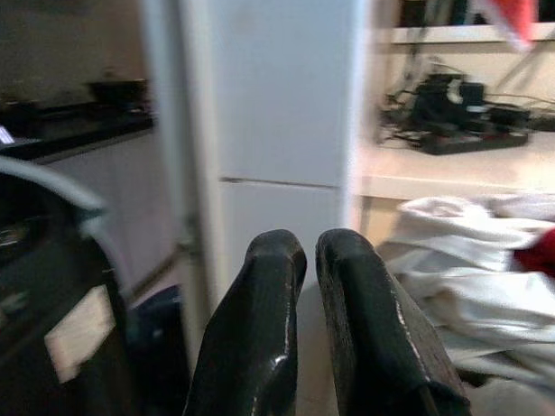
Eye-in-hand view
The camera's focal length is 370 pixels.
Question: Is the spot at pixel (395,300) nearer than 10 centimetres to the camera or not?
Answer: Yes.

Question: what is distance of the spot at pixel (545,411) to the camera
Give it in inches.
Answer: Approximately 7.6 inches.

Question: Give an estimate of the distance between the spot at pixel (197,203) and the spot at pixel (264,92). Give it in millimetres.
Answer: Approximately 129 millimetres.

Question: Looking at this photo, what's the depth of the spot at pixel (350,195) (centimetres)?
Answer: Approximately 33.4 centimetres.

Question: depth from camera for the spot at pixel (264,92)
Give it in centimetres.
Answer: Approximately 31.3 centimetres.

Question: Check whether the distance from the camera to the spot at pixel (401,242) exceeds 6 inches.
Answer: Yes.

